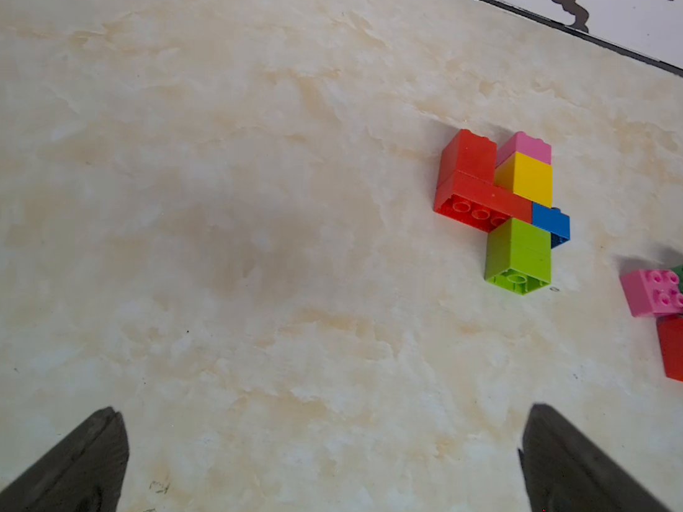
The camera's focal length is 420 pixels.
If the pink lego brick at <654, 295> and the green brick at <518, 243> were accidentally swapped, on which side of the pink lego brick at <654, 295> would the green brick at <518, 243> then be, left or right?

right

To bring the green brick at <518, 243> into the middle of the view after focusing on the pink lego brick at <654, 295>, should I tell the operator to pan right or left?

left

